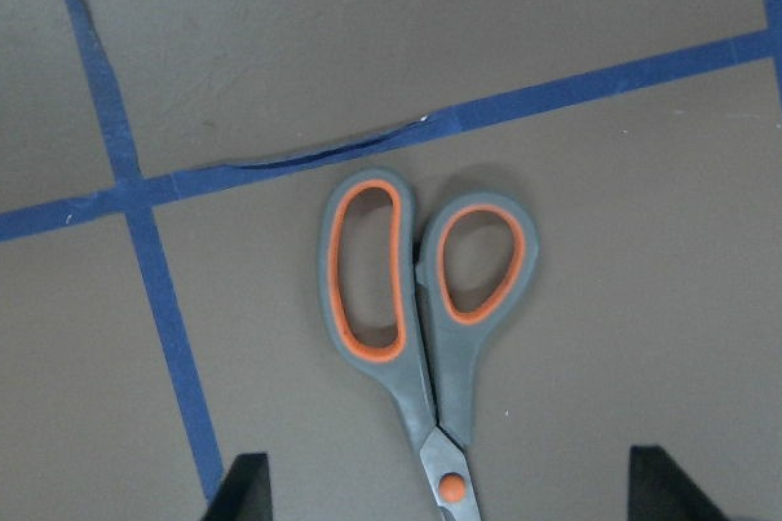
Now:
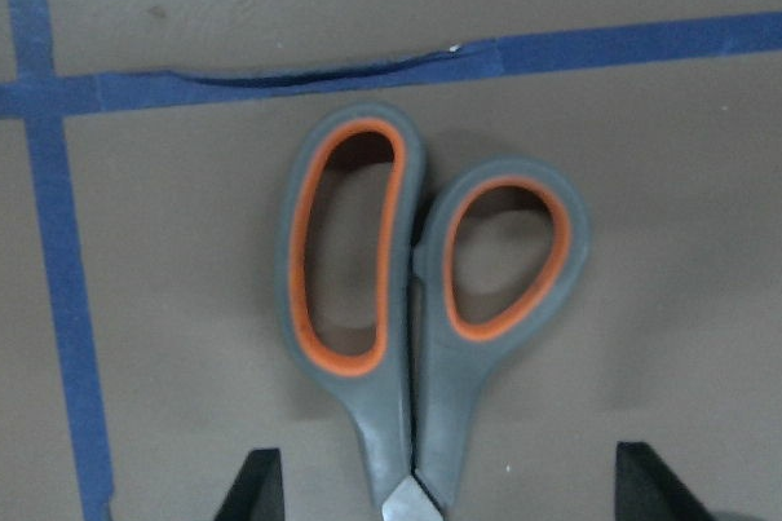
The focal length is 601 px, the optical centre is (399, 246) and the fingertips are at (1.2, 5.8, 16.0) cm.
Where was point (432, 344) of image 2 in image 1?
[438, 331]
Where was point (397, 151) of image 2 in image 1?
[394, 199]
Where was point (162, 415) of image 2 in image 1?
[251, 410]
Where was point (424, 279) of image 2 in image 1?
[426, 286]
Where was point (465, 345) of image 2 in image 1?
[462, 328]
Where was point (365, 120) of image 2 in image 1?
[368, 181]
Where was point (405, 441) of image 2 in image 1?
[429, 402]
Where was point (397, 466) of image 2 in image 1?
[426, 421]
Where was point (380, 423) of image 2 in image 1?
[409, 392]
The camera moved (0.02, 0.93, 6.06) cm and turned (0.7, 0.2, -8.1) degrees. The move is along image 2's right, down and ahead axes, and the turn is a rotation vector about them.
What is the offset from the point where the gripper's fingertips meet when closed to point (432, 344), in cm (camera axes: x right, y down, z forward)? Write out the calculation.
Match in image 1: (438, 331)
Lens distortion: small
Corrected for the turn = (438, 331) rotated by (-0.7, -0.2, 8.1) degrees = (423, 343)
Shift in x = 423 - 432 = -9 px, too small to triangulate
Depth by eye ≈ 15.3 cm
Right of the camera = (x - centre x) * depth / focal length = (432 - 399) * 15.3 / 601 = 0.8 cm
Down from the camera = (y - centre y) * depth / focal length = (344 - 246) * 15.3 / 601 = 2.5 cm
From the fingertips = (right, down, depth) - fingertips = (0.8, 2.5, 15.3) - (1.2, 5.8, 16.0) = (-0.4, -3.3, -0.7) cm
Between the fingers? no
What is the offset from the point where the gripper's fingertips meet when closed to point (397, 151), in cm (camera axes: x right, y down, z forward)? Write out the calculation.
Match in image 1: (394, 199)
Lens distortion: small
Corrected for the turn = (394, 199) rotated by (-0.7, -0.2, 8.1) degrees = (398, 206)
Shift in y = 206 - 151 = 55 px
Pixels from centre = 206 - 246 = -40 px
Depth = (focal length * move down - pixels from centre * move ahead) / shift = (601 * 0.93 - (-40) * 6.06) / 55 = (558.93 - (-242.4)) / 55 = 801.33 / 55 = 14.6 cm
Right of the camera = (x - centre x) * depth / focal length = (397 - 399) * 14.6 / 601 = 0.0 cm
Down from the camera = (y - centre y) * depth / focal length = (151 - 246) * 14.6 / 601 = -2.3 cm
From the fingertips = (right, down, depth) - fingertips = (0.0, -2.3, 14.6) - (1.2, 5.8, 16.0) = (-1.2, -8.1, -1.4) cm
Between the fingers? no
